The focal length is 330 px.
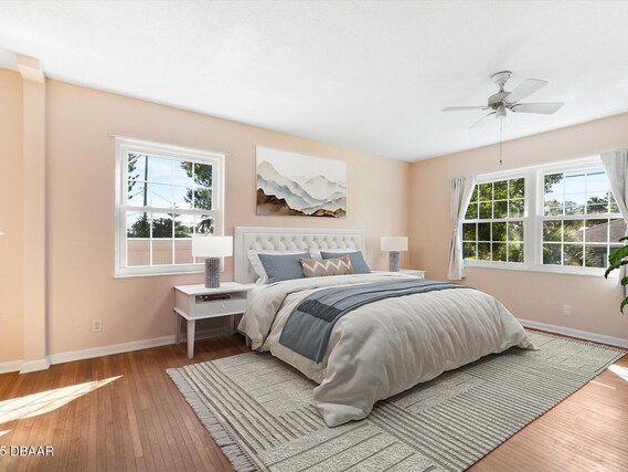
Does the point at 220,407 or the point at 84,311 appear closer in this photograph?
the point at 220,407

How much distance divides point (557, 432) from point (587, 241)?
300cm

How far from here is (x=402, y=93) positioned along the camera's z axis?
10.4ft

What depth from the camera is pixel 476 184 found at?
5133 mm

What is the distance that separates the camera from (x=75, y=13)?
6.97 ft

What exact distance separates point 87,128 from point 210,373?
258 centimetres

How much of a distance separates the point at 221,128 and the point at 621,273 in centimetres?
484

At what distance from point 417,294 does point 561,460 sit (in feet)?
4.53

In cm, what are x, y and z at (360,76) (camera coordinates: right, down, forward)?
(41, -140, 286)

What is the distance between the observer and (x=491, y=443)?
1.82 metres

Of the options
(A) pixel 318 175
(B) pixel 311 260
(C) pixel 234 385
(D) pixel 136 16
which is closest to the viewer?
(D) pixel 136 16

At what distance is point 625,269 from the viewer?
3512mm

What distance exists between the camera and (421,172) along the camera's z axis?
5.84 meters

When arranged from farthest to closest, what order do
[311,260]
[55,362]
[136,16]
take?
[311,260], [55,362], [136,16]

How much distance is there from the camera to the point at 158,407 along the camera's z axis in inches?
88.5

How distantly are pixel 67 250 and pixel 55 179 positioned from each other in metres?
0.66

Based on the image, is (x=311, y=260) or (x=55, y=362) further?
(x=311, y=260)

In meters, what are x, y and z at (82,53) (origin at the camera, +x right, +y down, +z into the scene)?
(-1.82, -1.43, 2.59)

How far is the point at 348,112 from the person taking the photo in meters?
3.70

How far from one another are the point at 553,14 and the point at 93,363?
447cm

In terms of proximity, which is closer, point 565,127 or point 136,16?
point 136,16

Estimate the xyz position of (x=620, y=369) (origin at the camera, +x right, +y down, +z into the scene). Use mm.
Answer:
(2766, 1201, 2890)

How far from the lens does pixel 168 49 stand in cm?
250
